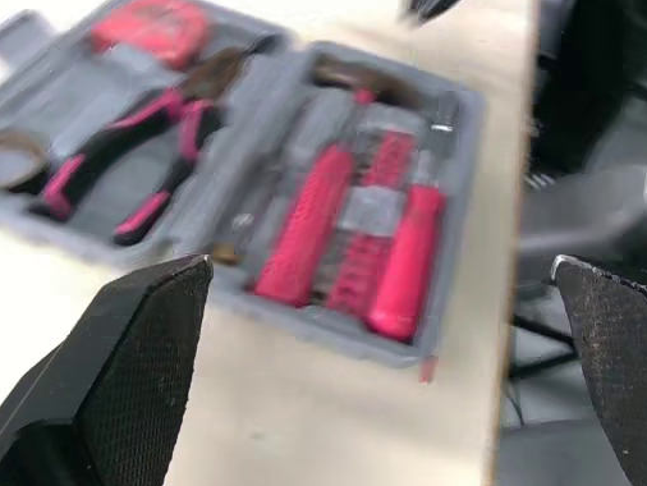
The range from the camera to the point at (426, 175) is 28.0 centimetres.
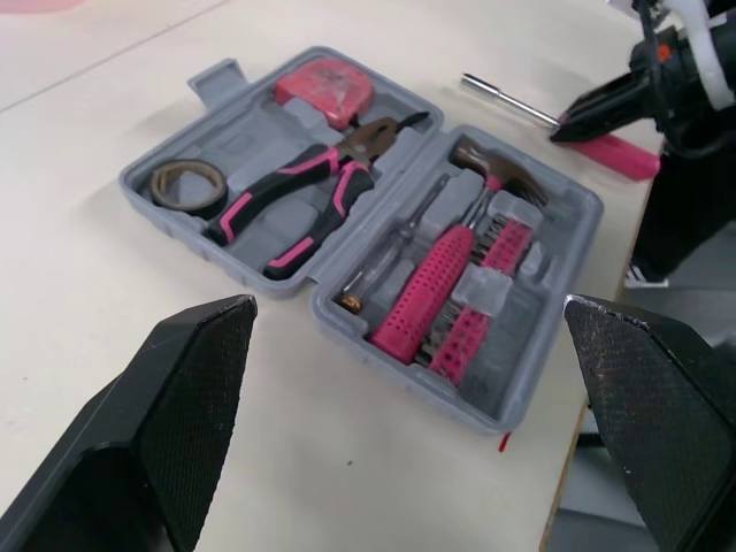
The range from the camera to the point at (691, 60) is 28.6 centimetres.
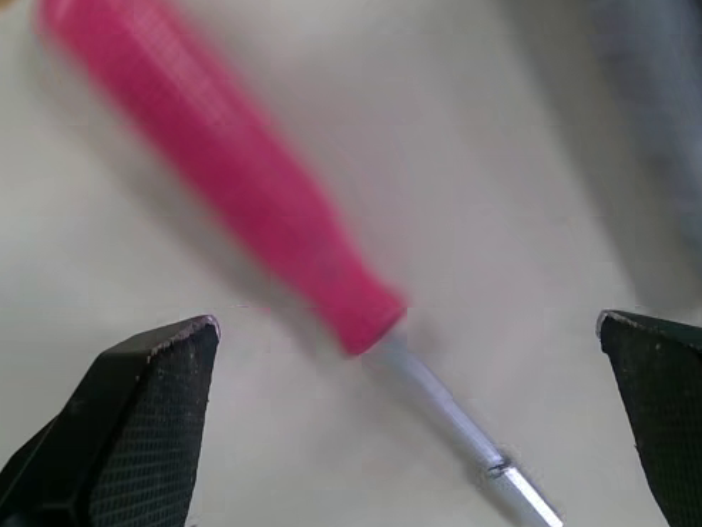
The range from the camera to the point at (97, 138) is 10.9 centimetres.
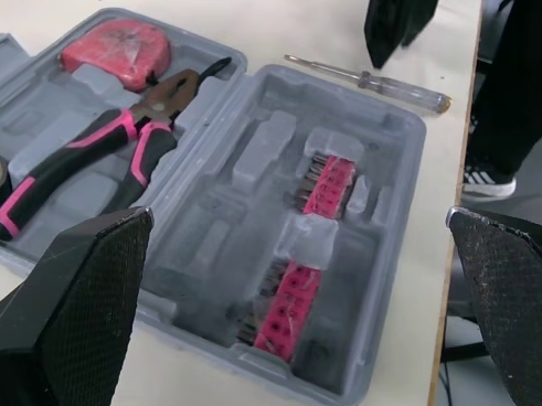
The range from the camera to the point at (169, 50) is 30.4 centimetres.
